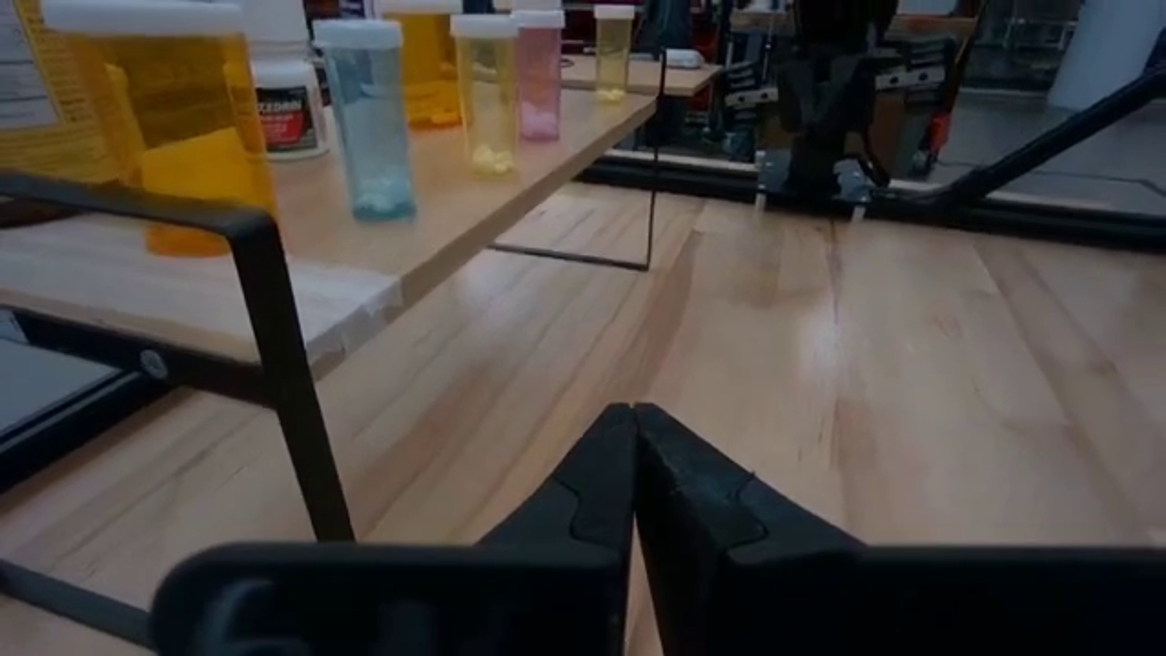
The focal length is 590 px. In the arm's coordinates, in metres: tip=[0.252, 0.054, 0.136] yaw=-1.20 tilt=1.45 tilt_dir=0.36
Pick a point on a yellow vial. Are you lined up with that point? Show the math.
Yellow vial: pixel (485, 92)
Where the gripper would land if lowered straight down: below the image
Error right in the image: about -0.053 m
Error up in the image: about 0.168 m
Image right, in the arm's axes = (cos(yaw), sin(yaw)) = (cos(-1.20), sin(-1.20)) = (0.362, -0.932)
Image up, in the arm's axes = (-sin(yaw), cos(yaw)) = (0.932, 0.362)
Move = error right * image right + error up * image up = -0.053 * (0.362, -0.932) + 0.168 * (0.932, 0.362) = (0.137, 0.110) m
New position = tip + move = (0.252, 0.054) + (0.137, 0.110) = (0.389, 0.164) m
Distance to move = sqrt(0.137^2 + 0.110^2) = 0.176 m
Lined up (within 0.02 m)? 0.176 >= 0.02, so no
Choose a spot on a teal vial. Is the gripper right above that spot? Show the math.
Teal vial: pixel (370, 119)
Where the gripper would land if lowered straight down: below the image
Error right in the image: about -0.083 m
Error up in the image: about 0.115 m
Image right, in the arm's axes = (cos(yaw), sin(yaw)) = (cos(-1.20), sin(-1.20)) = (0.362, -0.932)
Image up, in the arm's axes = (-sin(yaw), cos(yaw)) = (0.932, 0.362)
Move = error right * image right + error up * image up = -0.083 * (0.362, -0.932) + 0.115 * (0.932, 0.362) = (0.077, 0.119) m
New position = tip + move = (0.252, 0.054) + (0.077, 0.119) = (0.329, 0.173) m
Distance to move = sqrt(0.077^2 + 0.119^2) = 0.142 m
Lined up (within 0.02 m)? 0.142 >= 0.02, so no
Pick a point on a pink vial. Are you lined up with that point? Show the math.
Pink vial: pixel (538, 73)
Where the gripper would land if lowered straight down: below the image
Error right in the image: about -0.037 m
Error up in the image: about 0.239 m
Image right, in the arm's axes = (cos(yaw), sin(yaw)) = (cos(-1.20), sin(-1.20)) = (0.362, -0.932)
Image up, in the arm's axes = (-sin(yaw), cos(yaw)) = (0.932, 0.362)
Move = error right * image right + error up * image up = -0.037 * (0.362, -0.932) + 0.239 * (0.932, 0.362) = (0.209, 0.121) m
New position = tip + move = (0.252, 0.054) + (0.209, 0.121) = (0.461, 0.175) m
Distance to move = sqrt(0.209^2 + 0.121^2) = 0.241 m
Lined up (within 0.02 m)? 0.241 >= 0.02, so no
